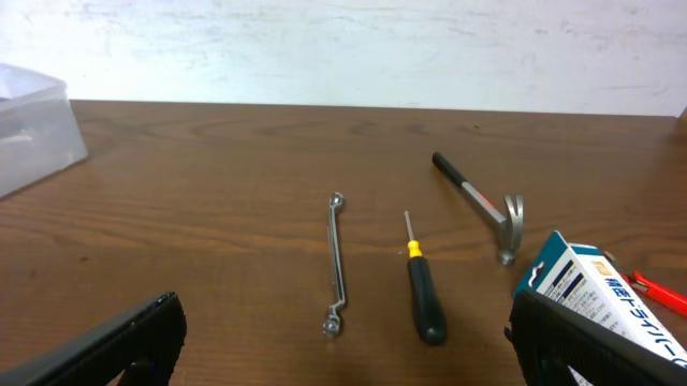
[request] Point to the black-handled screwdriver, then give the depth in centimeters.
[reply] (421, 290), 27.3 centimetres
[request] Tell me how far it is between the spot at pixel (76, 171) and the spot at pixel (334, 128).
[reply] Around 34.4 centimetres
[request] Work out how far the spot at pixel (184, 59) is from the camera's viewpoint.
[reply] Around 56.9 centimetres
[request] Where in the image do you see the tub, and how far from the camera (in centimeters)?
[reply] (31, 129), 38.3 centimetres
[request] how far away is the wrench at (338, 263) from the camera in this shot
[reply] Around 31.2 centimetres
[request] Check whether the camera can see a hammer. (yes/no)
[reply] Yes
